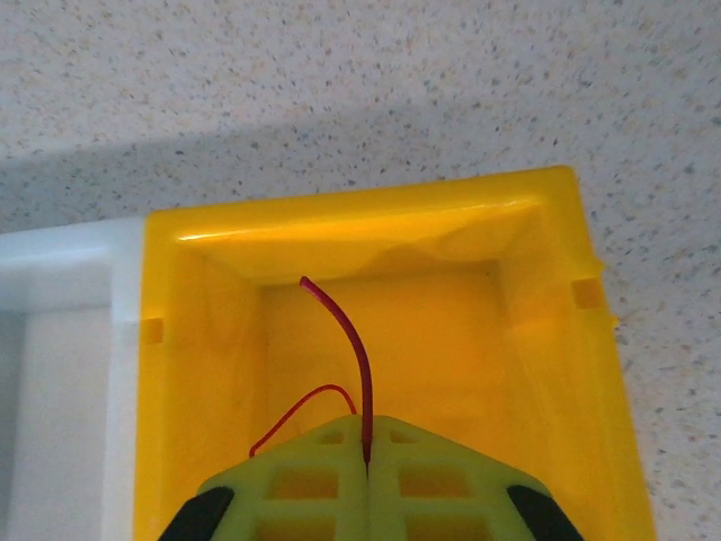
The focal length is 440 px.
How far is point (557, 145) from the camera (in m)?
0.198
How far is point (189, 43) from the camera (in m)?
0.234
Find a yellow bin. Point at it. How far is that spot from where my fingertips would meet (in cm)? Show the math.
Where the fingertips would meet: at (368, 438), depth ≈ 9.3 cm
Yellow bin: at (466, 281), depth ≈ 18.5 cm
Ahead = object depth - fingertip depth = 18.5 - 9.3 = 9.2 cm
Right of the fingertips ≈ 4.2 cm
Down from the fingertips ≈ -3.2 cm
Distance = sqrt(ahead^2 + right^2 + down^2) = sqrt(9.2^2 + 4.2^2 + (-3.2)^2) = 10.6 cm
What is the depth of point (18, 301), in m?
0.183
